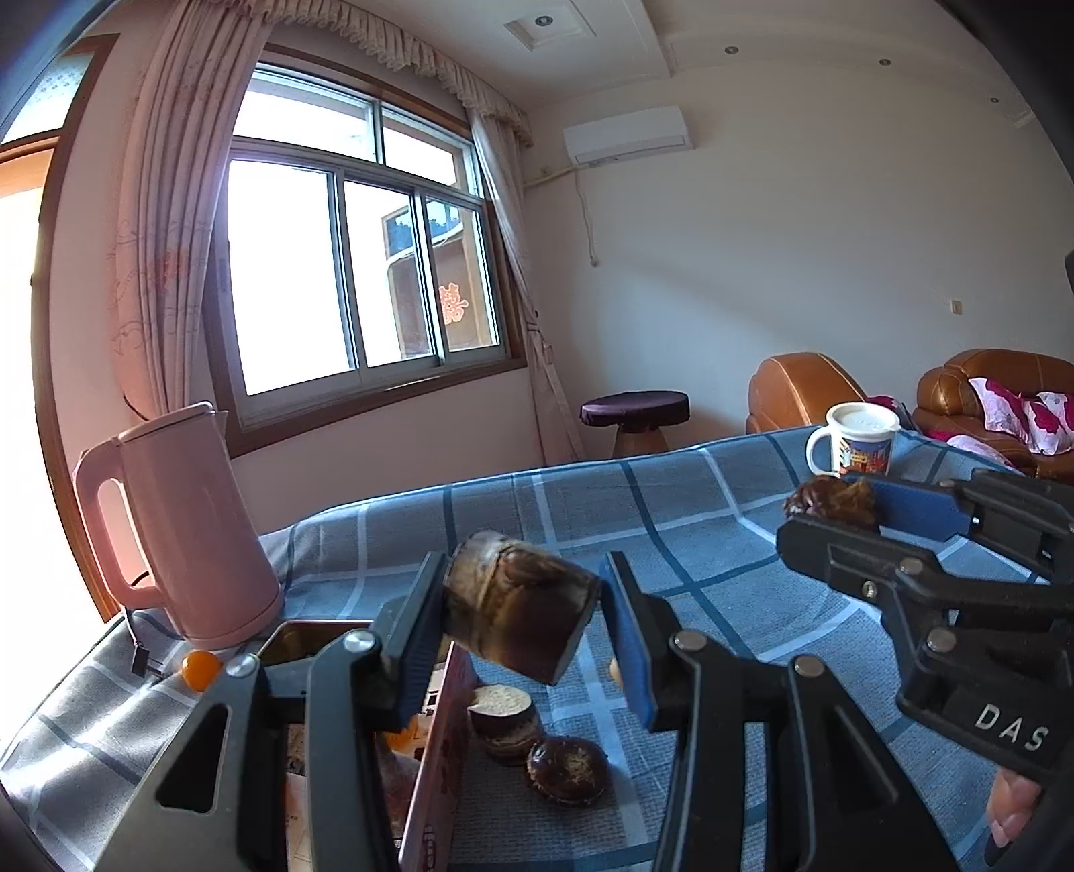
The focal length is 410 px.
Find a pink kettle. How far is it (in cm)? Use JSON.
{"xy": [182, 524], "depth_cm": 27.6}
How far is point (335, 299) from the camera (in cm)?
136.0
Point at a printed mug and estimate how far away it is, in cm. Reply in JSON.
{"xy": [856, 440], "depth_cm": 34.3}
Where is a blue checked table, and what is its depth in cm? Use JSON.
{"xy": [672, 517], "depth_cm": 42.0}
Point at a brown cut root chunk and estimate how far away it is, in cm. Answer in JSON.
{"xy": [521, 614], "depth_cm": 9.4}
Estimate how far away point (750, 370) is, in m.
2.200
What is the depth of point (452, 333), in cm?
204.5
